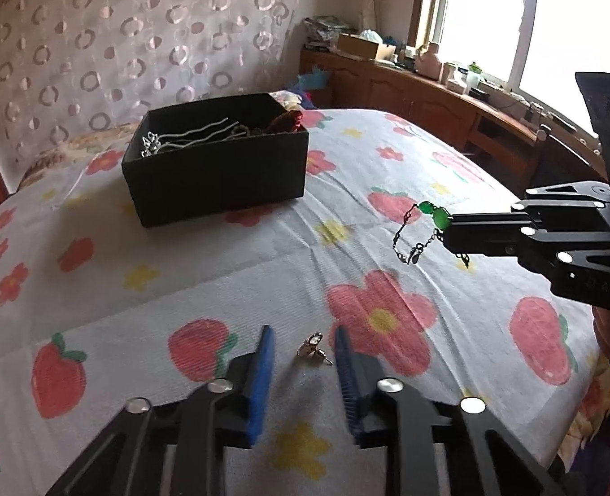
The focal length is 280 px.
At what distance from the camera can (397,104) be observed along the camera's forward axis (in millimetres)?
1340

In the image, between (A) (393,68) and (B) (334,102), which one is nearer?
(A) (393,68)

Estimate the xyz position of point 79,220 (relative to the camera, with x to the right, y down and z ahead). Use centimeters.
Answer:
(-19.9, -2.8, 18.3)

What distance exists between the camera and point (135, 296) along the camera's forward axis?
5.51 inches

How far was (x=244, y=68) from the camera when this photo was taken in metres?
1.689

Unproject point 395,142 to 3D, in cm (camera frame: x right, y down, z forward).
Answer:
(11.9, -14.1, 33.4)

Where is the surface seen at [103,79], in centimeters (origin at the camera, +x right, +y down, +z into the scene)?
(-130.4, -113.3, 118.4)

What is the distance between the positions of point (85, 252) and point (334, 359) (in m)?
0.190

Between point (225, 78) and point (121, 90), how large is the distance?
2.494ft

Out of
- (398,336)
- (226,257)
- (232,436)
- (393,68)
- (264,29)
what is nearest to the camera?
(232,436)

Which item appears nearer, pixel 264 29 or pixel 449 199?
pixel 449 199

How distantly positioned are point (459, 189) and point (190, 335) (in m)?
0.290

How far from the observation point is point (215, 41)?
1457mm

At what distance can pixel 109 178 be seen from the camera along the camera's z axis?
0.756 feet

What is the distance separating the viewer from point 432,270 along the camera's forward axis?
17.5cm

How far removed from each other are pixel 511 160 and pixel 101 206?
135.9 cm

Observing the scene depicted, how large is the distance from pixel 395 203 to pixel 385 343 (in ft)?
0.439

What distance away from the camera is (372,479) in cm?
8.5

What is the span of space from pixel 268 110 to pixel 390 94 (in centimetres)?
142.8

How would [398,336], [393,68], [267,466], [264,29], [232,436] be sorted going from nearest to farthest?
[232,436] < [267,466] < [398,336] < [393,68] < [264,29]

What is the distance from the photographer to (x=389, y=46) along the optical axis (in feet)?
4.491

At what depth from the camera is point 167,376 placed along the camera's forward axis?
0.363ft
